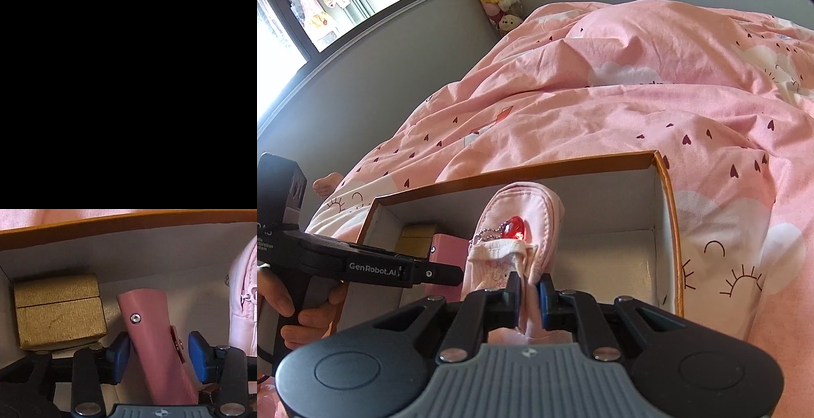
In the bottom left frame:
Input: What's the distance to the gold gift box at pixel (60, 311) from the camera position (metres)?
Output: Its depth is about 0.154 m.
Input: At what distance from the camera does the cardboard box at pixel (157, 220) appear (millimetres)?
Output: The depth is 126 mm.
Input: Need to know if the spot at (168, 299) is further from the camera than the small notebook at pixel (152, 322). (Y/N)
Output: Y
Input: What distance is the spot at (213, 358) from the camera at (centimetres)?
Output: The depth is 10.4 cm.
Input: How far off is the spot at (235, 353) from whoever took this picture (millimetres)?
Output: The depth is 97 mm.
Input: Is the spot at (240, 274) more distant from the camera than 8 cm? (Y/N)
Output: Y
